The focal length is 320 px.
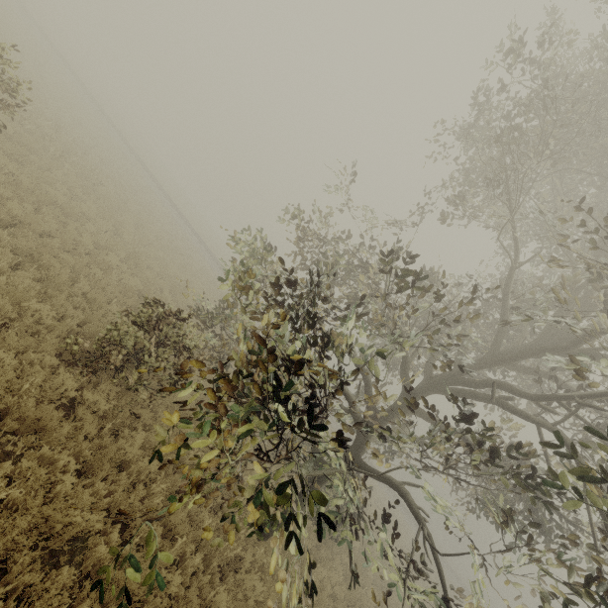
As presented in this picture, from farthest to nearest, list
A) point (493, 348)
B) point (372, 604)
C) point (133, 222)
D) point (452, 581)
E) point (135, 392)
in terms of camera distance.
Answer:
point (452, 581)
point (133, 222)
point (372, 604)
point (493, 348)
point (135, 392)

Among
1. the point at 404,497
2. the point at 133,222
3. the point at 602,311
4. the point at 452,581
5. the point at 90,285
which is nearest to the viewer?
the point at 602,311

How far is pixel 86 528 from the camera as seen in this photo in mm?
5343

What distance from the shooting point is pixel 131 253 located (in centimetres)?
1444

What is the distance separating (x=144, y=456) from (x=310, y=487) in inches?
178

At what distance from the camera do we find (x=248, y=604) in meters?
7.14

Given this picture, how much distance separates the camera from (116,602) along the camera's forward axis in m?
4.83

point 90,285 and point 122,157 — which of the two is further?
point 122,157

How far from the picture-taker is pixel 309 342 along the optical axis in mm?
4742

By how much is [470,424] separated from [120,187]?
890 inches

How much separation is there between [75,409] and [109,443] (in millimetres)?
1278

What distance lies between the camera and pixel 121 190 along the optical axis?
18913mm

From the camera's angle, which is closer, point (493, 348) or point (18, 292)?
point (18, 292)

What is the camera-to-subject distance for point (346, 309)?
6.43 metres

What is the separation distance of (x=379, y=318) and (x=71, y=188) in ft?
47.2

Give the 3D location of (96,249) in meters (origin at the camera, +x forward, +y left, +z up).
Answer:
(12.61, 8.24, 2.19)

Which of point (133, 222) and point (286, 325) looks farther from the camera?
point (133, 222)

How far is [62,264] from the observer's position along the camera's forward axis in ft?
30.7

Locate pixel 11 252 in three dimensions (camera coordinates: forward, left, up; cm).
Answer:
(822, 757, 135)

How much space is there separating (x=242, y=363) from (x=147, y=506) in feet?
15.6

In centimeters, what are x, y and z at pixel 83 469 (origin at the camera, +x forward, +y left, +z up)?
(601, 415, -312)

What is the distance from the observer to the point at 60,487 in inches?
202
